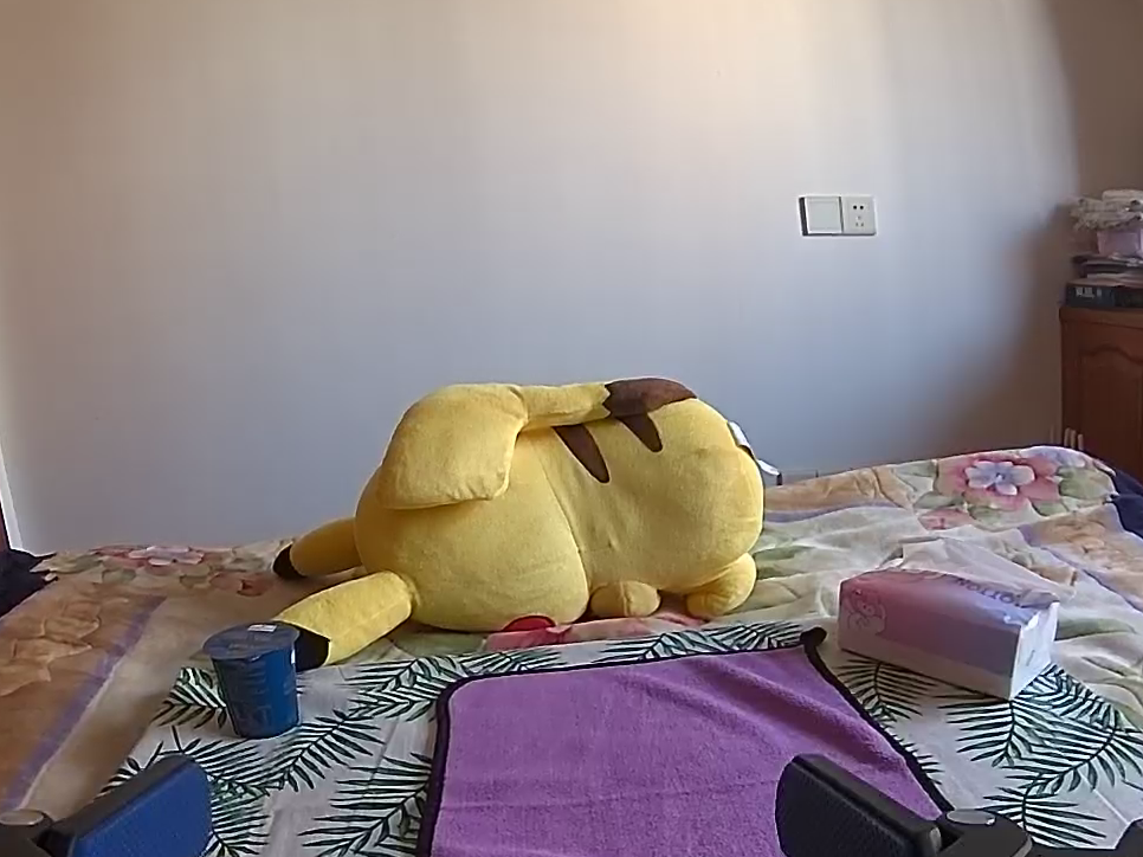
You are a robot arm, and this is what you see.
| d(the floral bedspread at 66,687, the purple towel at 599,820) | 46.4 cm |
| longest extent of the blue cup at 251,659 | 7.8 cm |
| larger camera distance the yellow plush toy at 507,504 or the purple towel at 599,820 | The yellow plush toy |
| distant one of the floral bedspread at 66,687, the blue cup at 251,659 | The floral bedspread |
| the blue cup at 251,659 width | 5.4 cm |
